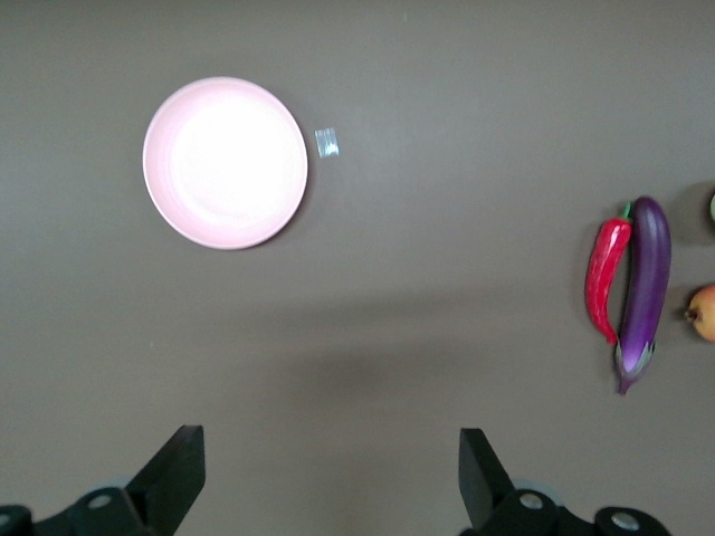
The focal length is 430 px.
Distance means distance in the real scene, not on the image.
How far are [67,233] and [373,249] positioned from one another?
0.40 meters

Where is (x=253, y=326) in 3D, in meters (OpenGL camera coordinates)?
(-0.141, -0.070, -0.565)

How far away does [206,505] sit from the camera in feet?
1.98

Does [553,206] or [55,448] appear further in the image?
[55,448]

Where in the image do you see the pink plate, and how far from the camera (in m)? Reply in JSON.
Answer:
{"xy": [225, 162], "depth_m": 0.531}

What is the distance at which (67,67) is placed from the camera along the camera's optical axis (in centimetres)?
52.5

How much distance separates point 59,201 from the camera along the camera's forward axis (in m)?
0.55

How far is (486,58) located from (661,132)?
231mm

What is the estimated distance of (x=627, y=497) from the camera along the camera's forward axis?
0.59 metres

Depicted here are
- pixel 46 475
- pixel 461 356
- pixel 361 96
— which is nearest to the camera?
pixel 361 96

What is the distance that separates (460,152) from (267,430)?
44.2cm

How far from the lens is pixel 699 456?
0.58m

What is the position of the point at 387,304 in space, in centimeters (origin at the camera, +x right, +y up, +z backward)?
(3.3, -4.0, -55.7)

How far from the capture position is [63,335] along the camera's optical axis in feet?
1.88

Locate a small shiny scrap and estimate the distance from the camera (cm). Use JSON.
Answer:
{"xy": [326, 143], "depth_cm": 53.0}

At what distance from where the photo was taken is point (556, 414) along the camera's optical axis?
1.880ft

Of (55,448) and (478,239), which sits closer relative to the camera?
(478,239)

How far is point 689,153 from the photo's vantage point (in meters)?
0.52

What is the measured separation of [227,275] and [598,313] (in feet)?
1.55
